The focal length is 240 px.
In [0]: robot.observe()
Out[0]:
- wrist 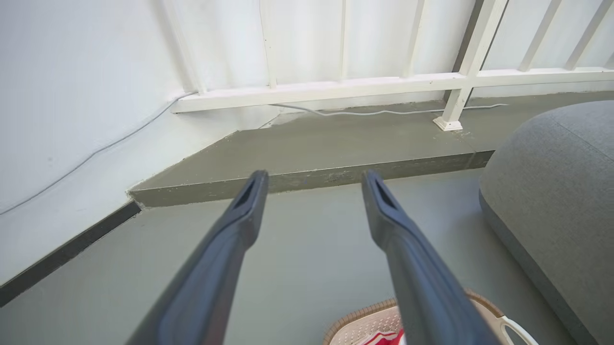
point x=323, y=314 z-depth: 46cm
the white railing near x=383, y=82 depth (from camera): 66cm
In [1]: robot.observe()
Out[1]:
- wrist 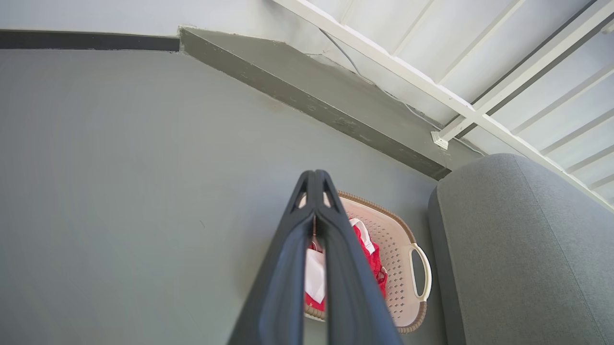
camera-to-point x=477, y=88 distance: 90cm
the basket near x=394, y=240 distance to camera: 51cm
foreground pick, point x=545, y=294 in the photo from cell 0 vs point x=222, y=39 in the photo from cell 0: point x=545, y=294 in the photo from cell 0
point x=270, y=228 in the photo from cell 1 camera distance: 52cm
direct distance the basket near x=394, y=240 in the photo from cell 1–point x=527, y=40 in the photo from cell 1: 84cm
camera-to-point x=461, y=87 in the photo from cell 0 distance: 70cm
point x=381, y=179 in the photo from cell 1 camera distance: 78cm
